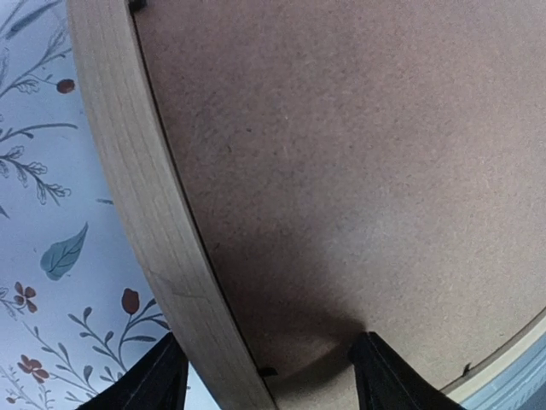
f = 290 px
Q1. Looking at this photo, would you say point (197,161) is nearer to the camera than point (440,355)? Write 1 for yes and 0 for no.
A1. 1

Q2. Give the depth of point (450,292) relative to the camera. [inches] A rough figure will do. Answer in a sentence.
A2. The distance between the camera and point (450,292) comes out to 4 inches.

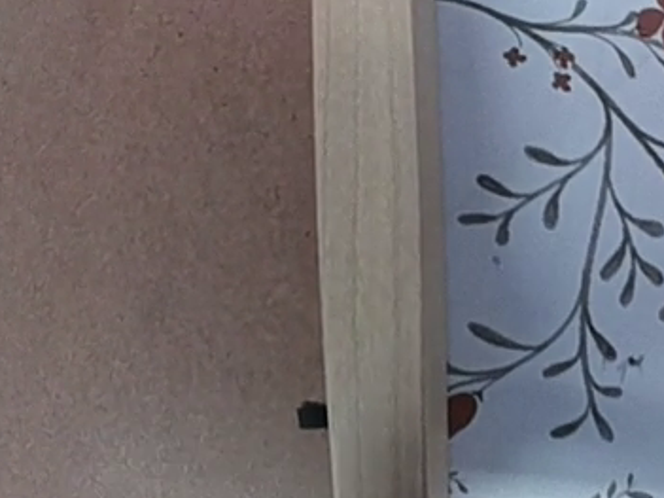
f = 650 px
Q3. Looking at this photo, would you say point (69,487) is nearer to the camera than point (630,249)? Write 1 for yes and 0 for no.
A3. 0

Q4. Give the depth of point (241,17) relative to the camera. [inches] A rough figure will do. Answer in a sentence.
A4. The distance between the camera and point (241,17) comes out to 5 inches.

